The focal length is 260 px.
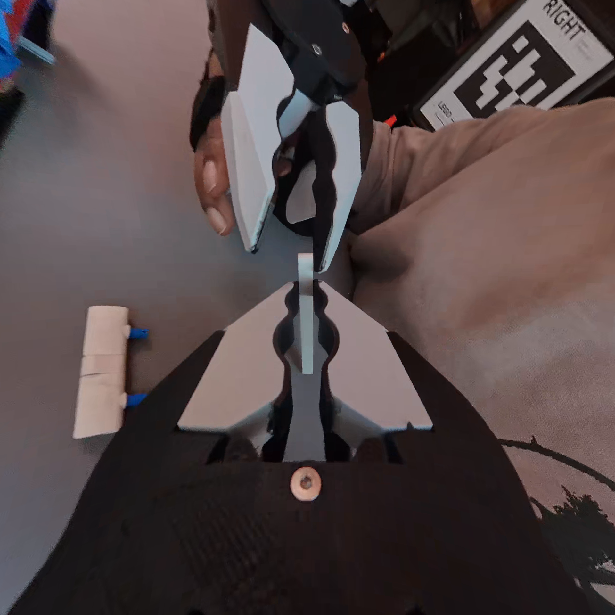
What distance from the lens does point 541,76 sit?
52.0 centimetres

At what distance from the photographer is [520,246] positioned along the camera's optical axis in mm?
206

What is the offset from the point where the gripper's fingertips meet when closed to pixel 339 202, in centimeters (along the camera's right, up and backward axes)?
(1.7, 3.9, 2.0)

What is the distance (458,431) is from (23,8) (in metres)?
0.25

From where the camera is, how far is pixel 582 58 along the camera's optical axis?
48.6cm

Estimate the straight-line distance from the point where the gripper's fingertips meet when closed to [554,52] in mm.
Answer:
765

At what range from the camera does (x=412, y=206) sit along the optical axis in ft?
0.98

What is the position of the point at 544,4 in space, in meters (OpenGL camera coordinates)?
(0.452, 0.579, -0.493)

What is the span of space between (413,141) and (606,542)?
0.41m

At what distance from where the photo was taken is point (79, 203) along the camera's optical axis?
0.457 ft

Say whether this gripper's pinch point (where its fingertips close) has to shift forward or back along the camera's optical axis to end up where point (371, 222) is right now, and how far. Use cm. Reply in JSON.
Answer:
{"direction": "forward", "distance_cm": 24.3}

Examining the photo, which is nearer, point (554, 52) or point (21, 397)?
point (21, 397)

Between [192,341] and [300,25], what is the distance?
0.575 feet

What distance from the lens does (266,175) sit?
10.8 cm

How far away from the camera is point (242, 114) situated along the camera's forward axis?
0.11m

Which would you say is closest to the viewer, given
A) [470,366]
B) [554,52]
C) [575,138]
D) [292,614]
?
[292,614]

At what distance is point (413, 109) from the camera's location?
64.3 centimetres

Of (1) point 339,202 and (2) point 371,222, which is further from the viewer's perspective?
(2) point 371,222

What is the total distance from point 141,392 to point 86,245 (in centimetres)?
8.1

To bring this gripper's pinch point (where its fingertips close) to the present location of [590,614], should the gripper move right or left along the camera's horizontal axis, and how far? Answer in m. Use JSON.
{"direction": "right", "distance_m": 0.043}

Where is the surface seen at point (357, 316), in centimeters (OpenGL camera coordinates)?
(2.0, -0.4, -10.4)

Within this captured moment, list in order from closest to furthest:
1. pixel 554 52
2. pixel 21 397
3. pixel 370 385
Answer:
pixel 370 385 < pixel 21 397 < pixel 554 52

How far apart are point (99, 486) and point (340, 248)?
32.8 cm

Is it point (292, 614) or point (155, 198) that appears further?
point (155, 198)

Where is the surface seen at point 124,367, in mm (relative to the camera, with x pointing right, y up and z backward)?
(-84, -27, -119)

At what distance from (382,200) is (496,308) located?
236 mm

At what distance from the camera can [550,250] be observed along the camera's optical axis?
19.4 centimetres
